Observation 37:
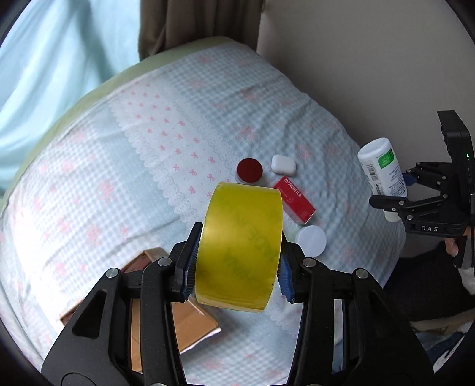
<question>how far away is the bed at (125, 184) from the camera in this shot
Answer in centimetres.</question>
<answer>35 cm.</answer>
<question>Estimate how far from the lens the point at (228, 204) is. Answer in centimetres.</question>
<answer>10 cm.</answer>
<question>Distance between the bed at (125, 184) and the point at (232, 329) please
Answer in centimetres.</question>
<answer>40 cm.</answer>
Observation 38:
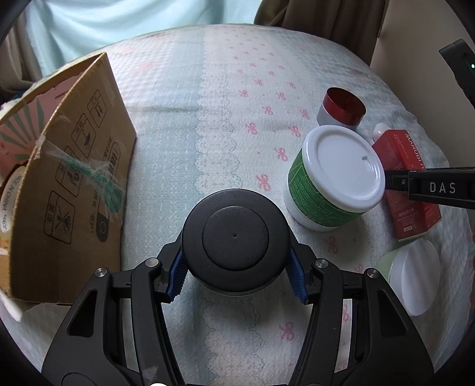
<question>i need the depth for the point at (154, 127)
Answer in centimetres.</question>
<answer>18 cm.</answer>
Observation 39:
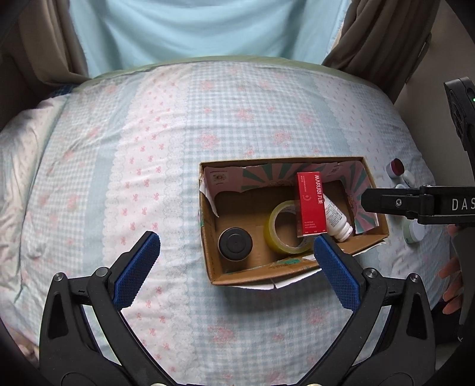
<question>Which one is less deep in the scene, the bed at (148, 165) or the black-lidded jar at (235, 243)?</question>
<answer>The black-lidded jar.</answer>
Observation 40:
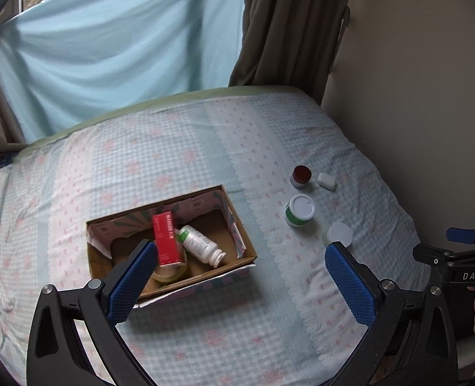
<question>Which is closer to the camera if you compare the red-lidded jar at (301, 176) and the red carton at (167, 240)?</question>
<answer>The red carton.</answer>
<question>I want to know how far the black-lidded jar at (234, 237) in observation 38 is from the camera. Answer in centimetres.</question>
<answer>7 cm.</answer>
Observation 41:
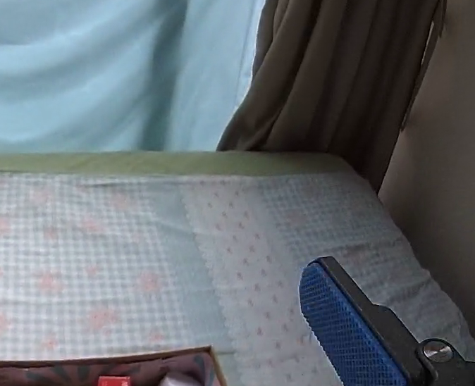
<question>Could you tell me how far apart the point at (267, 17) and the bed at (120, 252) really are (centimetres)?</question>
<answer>61 cm.</answer>
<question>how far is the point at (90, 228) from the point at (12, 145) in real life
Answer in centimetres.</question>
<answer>49 cm.</answer>
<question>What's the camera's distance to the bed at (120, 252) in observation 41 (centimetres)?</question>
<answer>76 cm.</answer>
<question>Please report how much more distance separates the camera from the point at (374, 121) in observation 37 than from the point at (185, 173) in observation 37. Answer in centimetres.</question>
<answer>13 cm.</answer>
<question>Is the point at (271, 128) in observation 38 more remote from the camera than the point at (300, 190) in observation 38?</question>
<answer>Yes.</answer>
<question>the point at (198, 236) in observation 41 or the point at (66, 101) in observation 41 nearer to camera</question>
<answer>The point at (198, 236) in observation 41.</answer>
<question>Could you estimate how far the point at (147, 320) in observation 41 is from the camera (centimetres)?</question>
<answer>68 cm.</answer>
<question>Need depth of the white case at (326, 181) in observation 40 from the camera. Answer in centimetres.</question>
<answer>55 cm.</answer>
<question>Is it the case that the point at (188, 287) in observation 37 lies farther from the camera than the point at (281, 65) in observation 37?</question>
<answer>No.</answer>
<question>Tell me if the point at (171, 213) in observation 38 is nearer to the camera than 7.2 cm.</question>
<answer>No.</answer>
